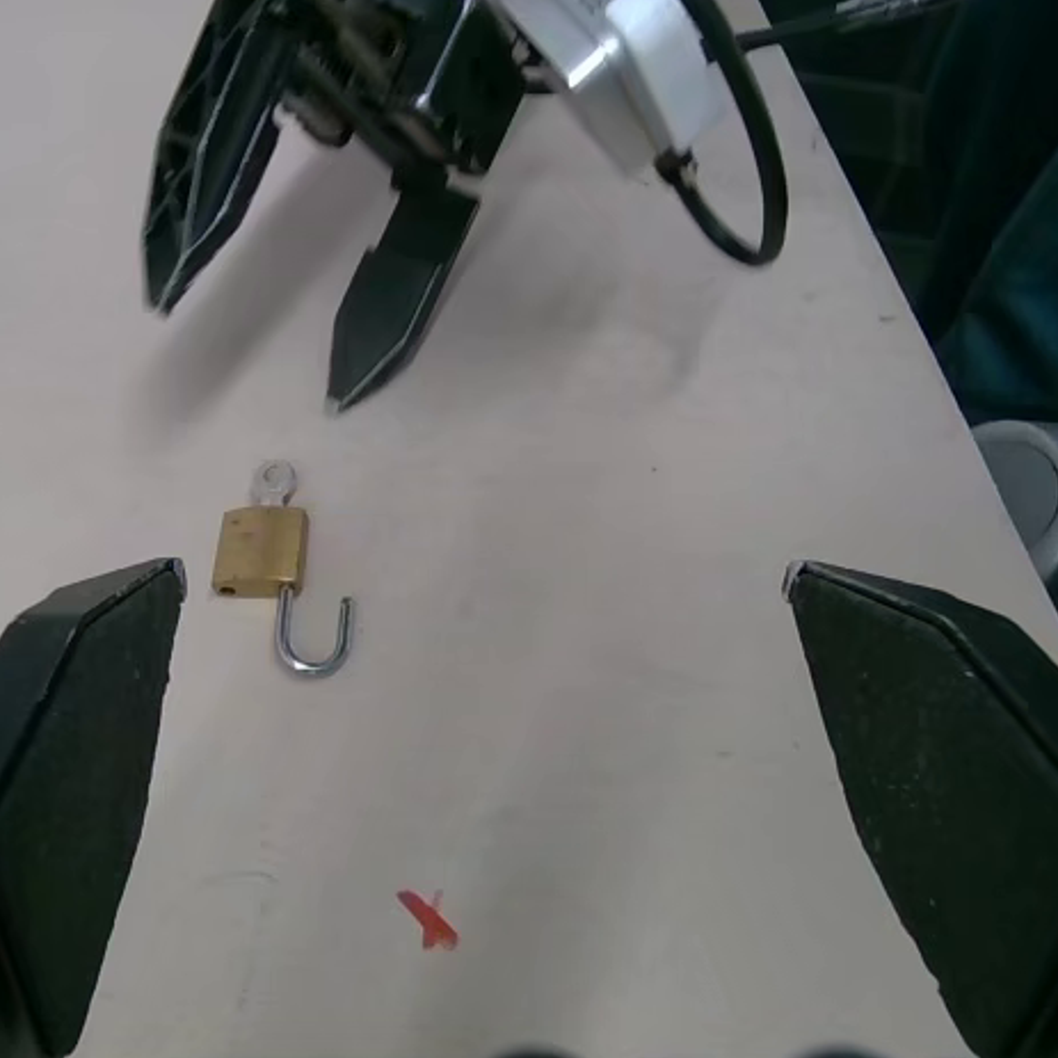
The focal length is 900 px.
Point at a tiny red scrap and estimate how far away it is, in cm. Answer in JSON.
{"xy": [426, 917], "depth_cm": 18.6}
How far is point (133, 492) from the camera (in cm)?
24.4
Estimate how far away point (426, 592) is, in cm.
22.7
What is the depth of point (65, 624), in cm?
7.7
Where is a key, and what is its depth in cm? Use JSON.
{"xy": [275, 478], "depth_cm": 24.6}
